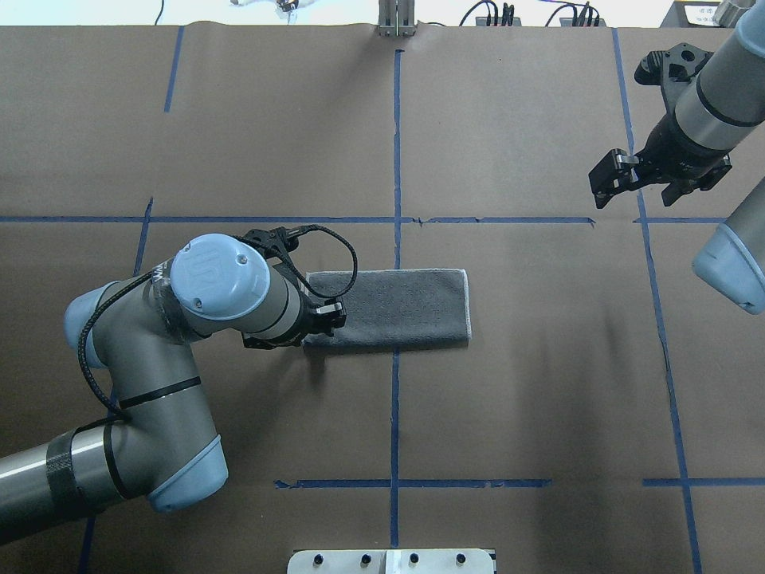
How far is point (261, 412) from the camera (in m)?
0.790
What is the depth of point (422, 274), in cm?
85.7
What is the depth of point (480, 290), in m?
0.857
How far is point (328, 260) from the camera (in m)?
0.869
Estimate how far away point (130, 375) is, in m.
0.509
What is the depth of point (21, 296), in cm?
84.5
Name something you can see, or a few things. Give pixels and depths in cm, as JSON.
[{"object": "aluminium frame post", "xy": [396, 17], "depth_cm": 99.1}]
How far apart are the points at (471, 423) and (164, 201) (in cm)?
59.8
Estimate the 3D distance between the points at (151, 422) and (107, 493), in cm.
7.1
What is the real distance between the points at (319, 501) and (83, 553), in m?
0.306
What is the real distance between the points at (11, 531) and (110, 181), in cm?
60.7
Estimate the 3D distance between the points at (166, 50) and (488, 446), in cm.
89.0
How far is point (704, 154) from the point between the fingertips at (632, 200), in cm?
16.1
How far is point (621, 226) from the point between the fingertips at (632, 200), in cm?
17.8
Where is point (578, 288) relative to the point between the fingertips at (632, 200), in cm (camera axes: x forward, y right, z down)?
13.5, -2.9, 11.4
